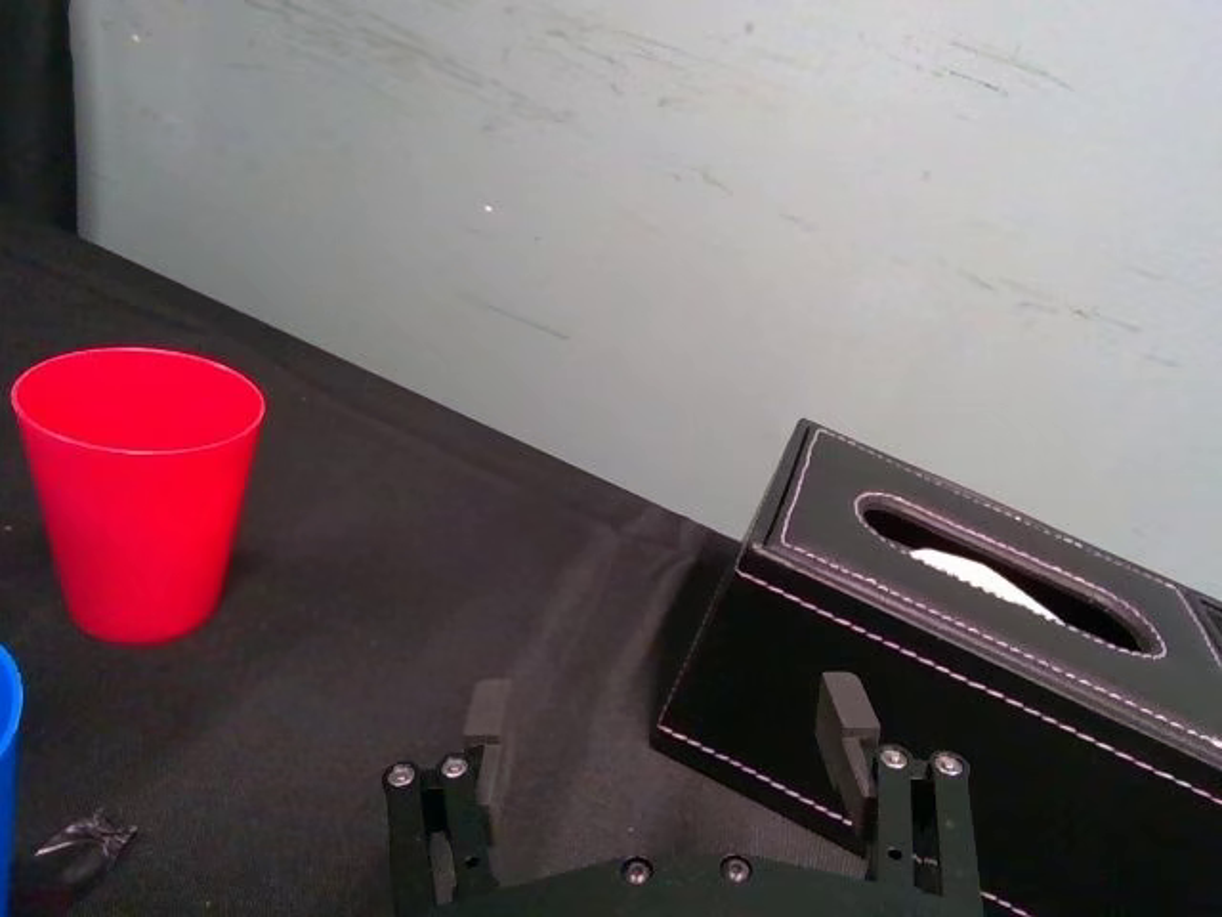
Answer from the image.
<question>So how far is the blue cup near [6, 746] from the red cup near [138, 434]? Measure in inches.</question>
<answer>Close to 5.9 in.</answer>
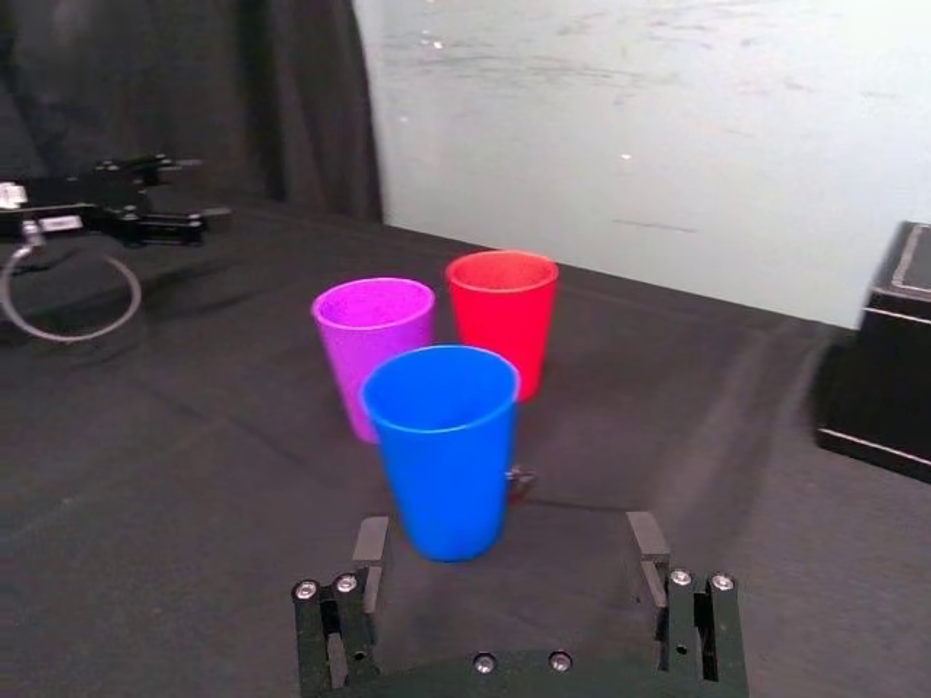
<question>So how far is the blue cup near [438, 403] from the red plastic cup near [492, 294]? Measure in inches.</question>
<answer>Close to 2.9 in.</answer>
